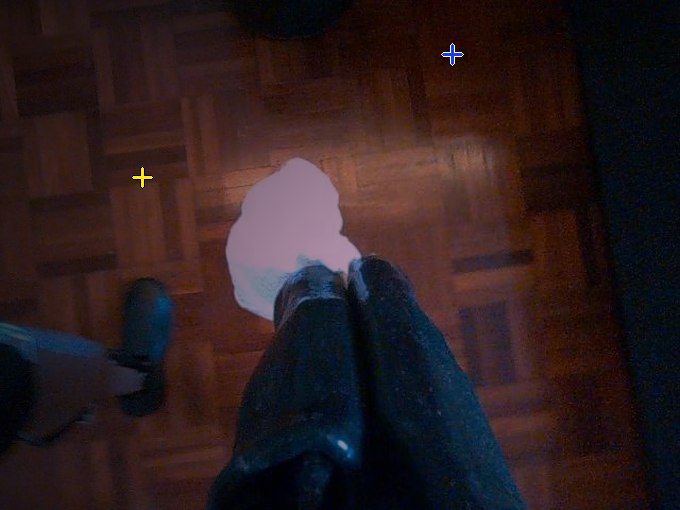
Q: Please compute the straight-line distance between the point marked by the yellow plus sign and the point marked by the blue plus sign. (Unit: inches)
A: ~20.8in
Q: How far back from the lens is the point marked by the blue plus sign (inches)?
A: The depth is 26.9in.
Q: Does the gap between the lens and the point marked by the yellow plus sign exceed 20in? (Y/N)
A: Y
